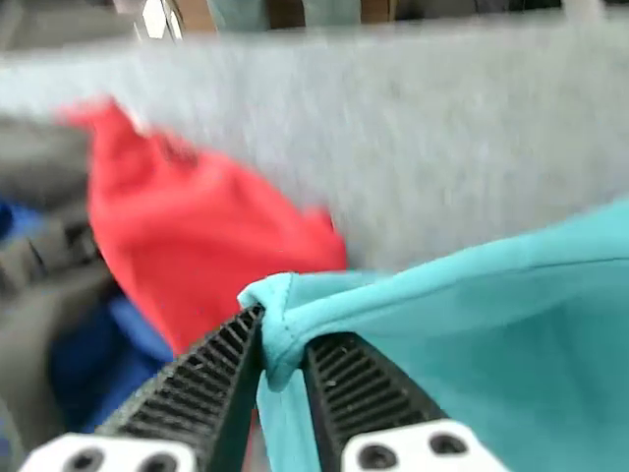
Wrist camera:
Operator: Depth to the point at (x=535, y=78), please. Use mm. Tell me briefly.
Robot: The point at (x=535, y=78) is at a depth of 307 mm.
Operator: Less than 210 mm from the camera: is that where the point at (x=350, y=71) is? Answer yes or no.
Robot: No.
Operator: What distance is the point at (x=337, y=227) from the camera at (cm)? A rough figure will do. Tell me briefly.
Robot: Measured from the camera, the point at (x=337, y=227) is 28 cm away.
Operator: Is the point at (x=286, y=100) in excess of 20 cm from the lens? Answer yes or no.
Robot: Yes.
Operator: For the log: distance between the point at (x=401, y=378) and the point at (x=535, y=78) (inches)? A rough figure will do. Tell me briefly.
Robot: The Euclidean distance from the point at (x=401, y=378) to the point at (x=535, y=78) measures 11 in.
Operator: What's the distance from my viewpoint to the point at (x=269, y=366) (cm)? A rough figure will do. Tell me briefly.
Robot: The camera sees the point at (x=269, y=366) at a depth of 12 cm.
